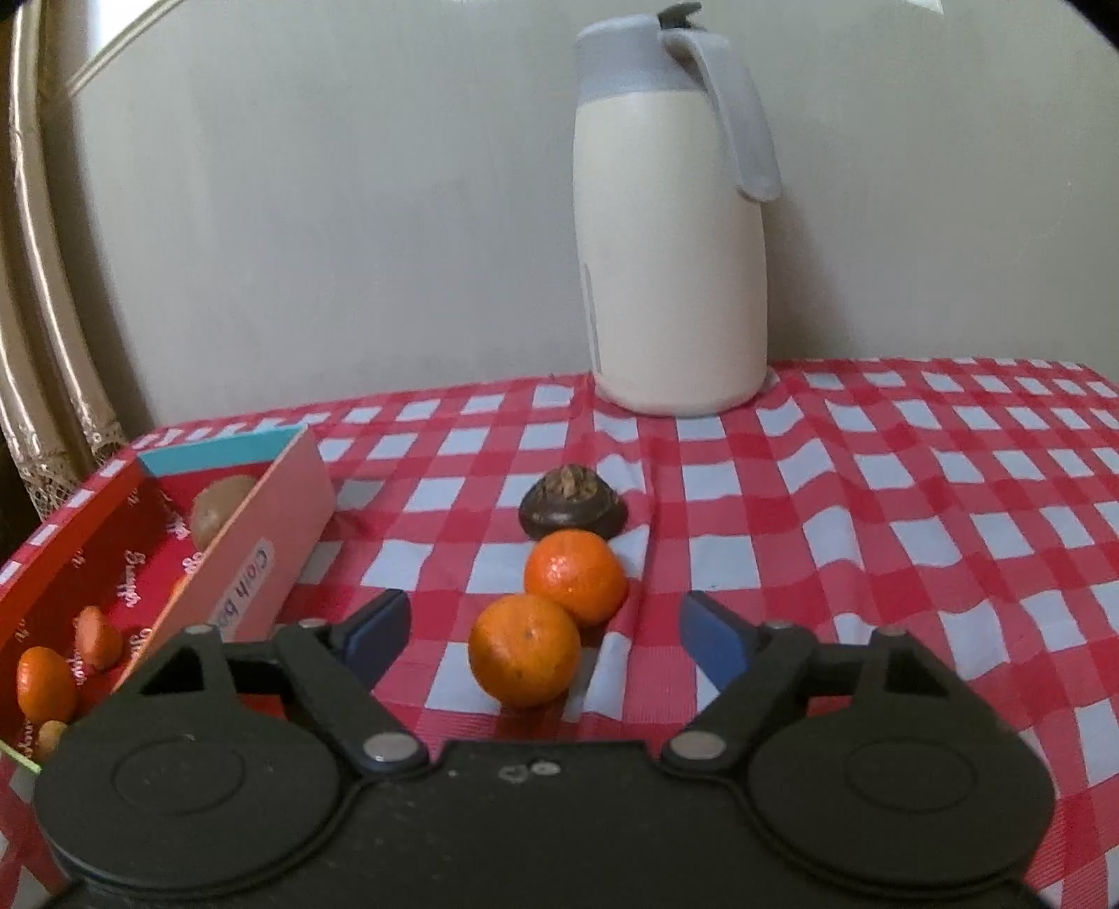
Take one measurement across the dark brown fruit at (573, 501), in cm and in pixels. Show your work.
Actual size ≈ 4.7 cm
Opposite edges: (520, 503), (623, 501)
Apparent size = √((623 - 520)² + (503 - 501)²) = 103 px
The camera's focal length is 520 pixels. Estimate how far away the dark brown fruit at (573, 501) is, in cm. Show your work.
Depth = focal length × actual size / apparent size = 520 × 4.7 / 103 = 23.7 cm
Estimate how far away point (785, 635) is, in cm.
8.6
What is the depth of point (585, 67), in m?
0.240
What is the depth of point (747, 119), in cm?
19.4
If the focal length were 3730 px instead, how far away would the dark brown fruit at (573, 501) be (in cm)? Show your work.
Depth = focal length × actual size / apparent size = 3730 × 4.7 / 103 = 170.2 cm
